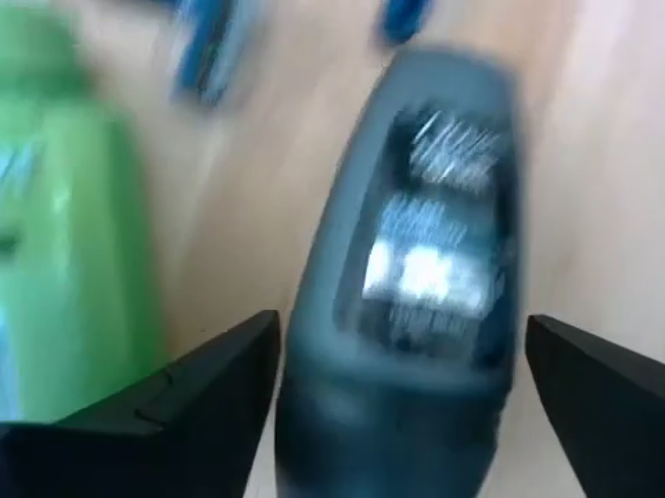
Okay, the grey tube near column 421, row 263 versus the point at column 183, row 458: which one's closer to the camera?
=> The point at column 183, row 458 is nearer the lens.
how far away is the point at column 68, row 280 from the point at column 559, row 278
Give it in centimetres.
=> It comes to 11.8 centimetres.
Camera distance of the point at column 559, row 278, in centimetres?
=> About 12.1 centimetres from the camera.
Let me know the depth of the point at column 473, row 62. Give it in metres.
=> Around 0.098 metres.
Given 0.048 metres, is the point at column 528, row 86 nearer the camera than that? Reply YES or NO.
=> NO
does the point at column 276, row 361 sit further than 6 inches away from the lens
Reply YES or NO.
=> NO
